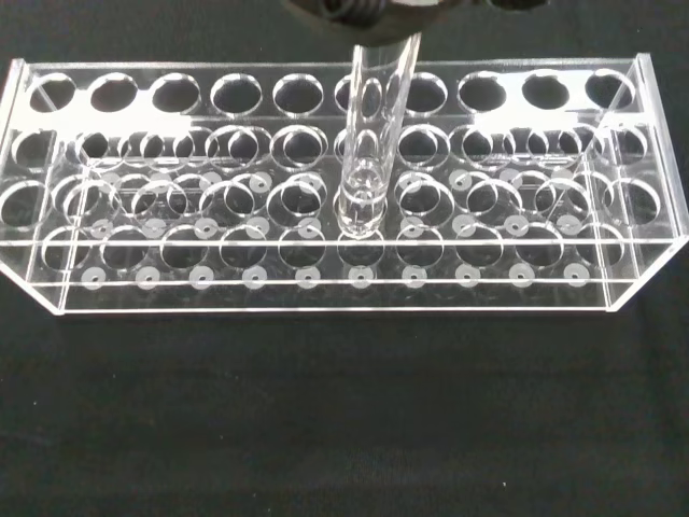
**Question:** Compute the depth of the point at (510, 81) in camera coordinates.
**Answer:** 263mm

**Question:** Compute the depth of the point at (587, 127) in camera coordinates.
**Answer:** 272mm

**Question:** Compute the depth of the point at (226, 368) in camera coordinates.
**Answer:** 285mm

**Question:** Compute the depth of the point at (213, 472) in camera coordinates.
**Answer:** 268mm

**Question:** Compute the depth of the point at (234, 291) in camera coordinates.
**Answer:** 298mm

